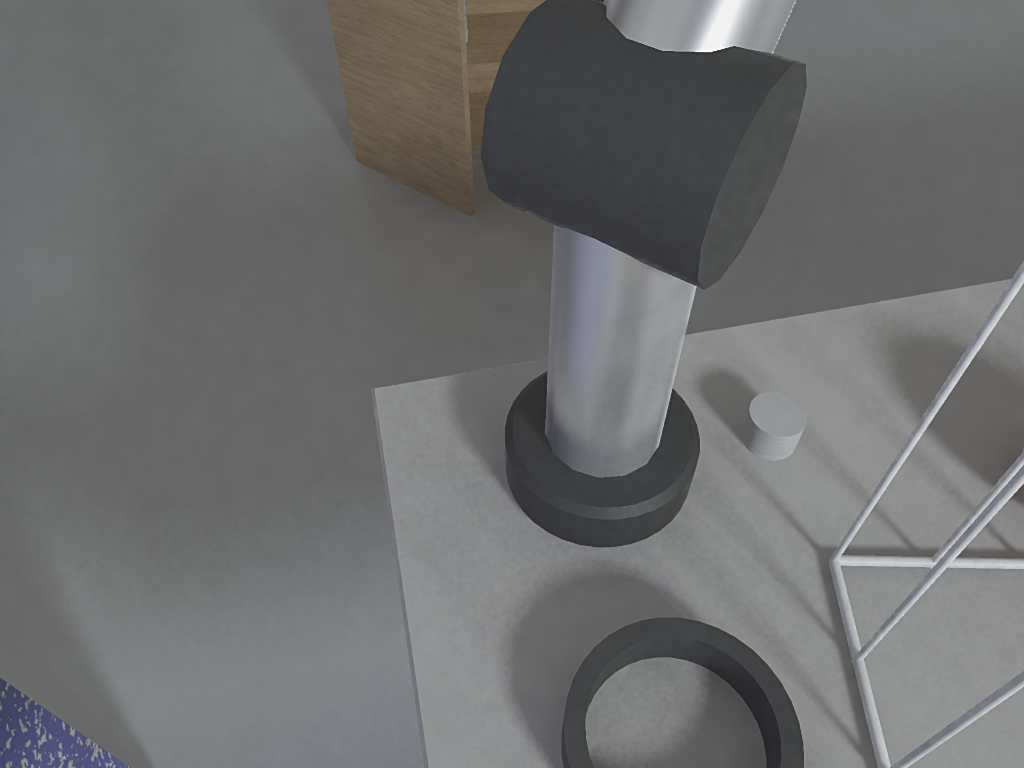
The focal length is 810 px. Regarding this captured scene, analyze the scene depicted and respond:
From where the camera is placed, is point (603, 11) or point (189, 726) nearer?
point (603, 11)

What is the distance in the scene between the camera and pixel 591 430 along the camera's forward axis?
13.84 inches

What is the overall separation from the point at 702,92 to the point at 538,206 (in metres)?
0.07

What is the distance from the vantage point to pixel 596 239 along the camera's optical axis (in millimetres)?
269

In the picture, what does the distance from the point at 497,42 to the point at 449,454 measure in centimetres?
144.7

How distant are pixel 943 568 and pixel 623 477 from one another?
0.14 metres

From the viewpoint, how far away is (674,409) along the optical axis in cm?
40.2

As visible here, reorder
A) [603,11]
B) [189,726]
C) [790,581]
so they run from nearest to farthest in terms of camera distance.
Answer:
1. [603,11]
2. [790,581]
3. [189,726]

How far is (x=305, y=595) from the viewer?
1123mm

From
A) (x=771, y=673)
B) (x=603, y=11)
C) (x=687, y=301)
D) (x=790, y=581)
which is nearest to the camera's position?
(x=603, y=11)

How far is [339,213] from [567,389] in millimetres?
1395

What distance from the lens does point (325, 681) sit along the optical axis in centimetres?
104.8

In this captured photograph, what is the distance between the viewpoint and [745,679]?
33.7cm

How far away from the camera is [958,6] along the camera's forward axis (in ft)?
7.09

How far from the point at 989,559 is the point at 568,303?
0.25 meters

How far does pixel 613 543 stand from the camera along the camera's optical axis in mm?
386

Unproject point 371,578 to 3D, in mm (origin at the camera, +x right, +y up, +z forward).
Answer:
(-198, -274, 1138)

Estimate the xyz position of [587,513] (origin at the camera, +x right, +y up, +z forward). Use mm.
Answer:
(34, -59, 368)

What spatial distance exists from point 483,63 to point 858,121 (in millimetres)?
869

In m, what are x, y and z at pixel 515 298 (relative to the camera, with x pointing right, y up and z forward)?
(0.006, 0.157, 1.484)

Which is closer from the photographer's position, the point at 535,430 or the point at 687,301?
the point at 687,301

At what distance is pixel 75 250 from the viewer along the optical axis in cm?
157.5
